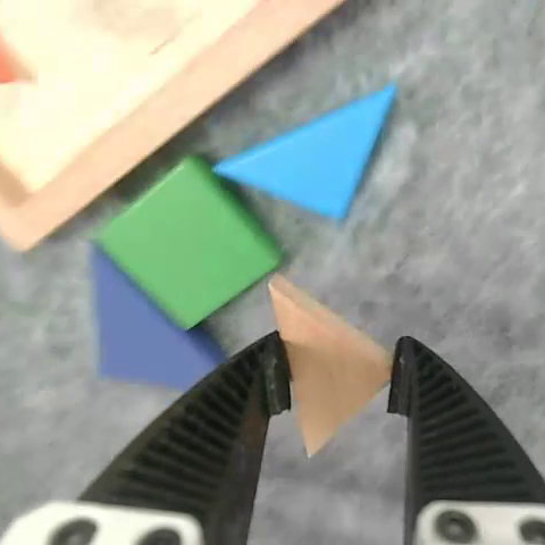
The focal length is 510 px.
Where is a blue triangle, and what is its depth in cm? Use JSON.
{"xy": [312, 165], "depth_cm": 13.1}
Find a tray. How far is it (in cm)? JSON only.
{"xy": [165, 108], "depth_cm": 12.5}
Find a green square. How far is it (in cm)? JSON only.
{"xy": [187, 241], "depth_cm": 14.2}
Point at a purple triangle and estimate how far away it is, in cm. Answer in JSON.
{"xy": [137, 329], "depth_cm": 15.6}
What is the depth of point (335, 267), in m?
0.153
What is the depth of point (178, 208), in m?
0.138
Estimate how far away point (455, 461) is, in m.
0.088
